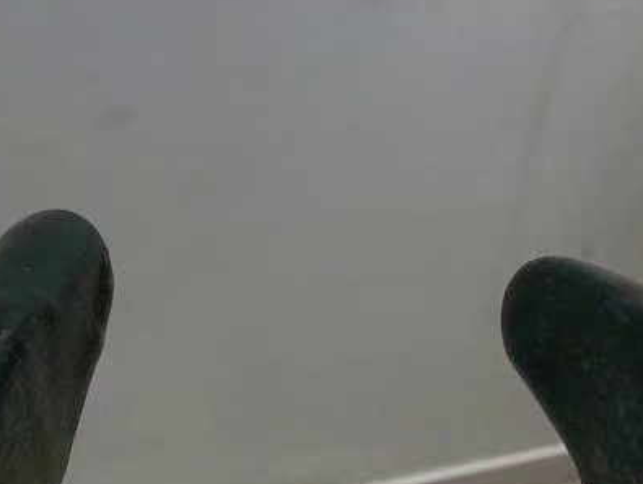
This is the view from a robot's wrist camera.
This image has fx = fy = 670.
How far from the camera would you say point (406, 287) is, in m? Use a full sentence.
Point (406, 287) has a depth from the camera of 0.805 meters.

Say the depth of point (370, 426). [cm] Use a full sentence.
The camera is separated from point (370, 426) by 90.3 centimeters.

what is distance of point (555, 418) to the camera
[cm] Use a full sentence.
The range from the camera to point (555, 418) is 9.4 centimeters.

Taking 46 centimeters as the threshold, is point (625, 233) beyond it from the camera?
Yep

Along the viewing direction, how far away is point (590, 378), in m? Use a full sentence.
The camera sees point (590, 378) at a depth of 0.086 meters.

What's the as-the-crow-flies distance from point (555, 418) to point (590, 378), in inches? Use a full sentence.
The distance of point (555, 418) from point (590, 378) is about 0.4 inches.

